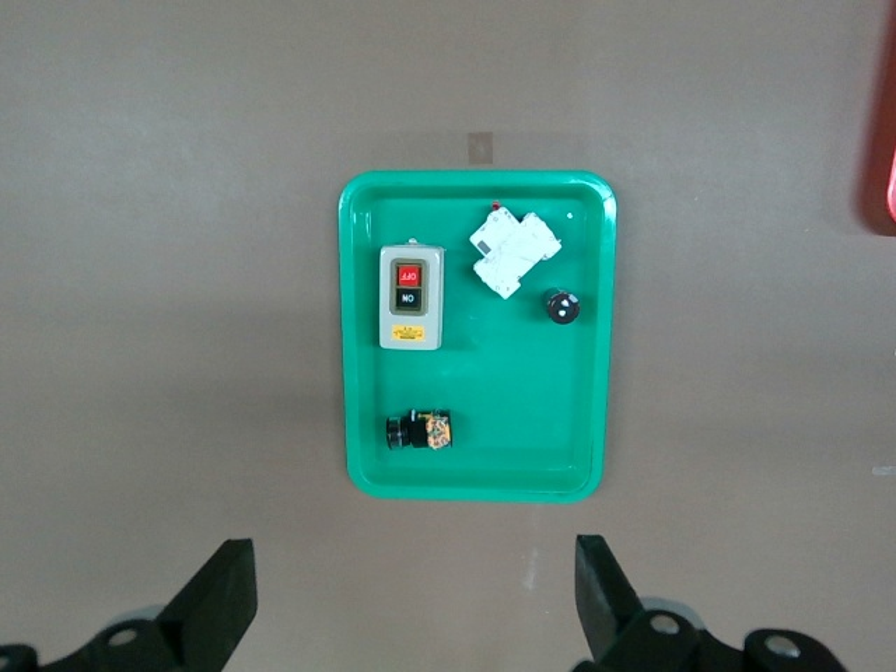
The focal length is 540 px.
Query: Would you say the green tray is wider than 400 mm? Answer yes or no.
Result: no
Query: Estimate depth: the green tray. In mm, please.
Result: 587 mm
